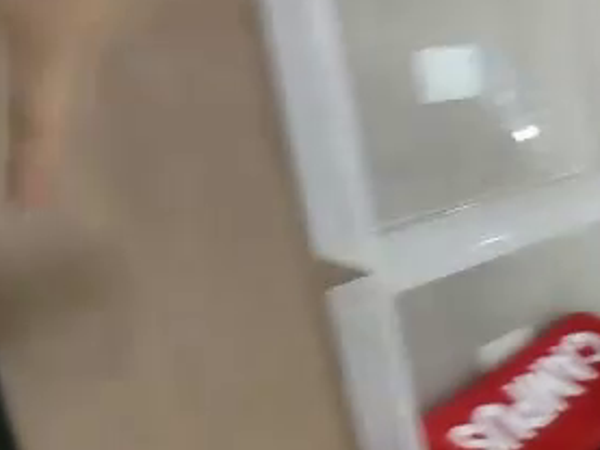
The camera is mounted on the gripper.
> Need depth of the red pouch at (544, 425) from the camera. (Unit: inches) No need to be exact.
Close to 19 in.
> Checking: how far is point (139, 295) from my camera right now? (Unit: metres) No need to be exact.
About 0.41 m.
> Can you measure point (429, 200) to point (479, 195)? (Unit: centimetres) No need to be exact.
About 4 cm, straight-line.
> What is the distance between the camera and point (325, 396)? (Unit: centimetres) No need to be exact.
Maybe 47 cm.
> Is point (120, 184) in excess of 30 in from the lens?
no
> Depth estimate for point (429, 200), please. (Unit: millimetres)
507 mm from the camera.
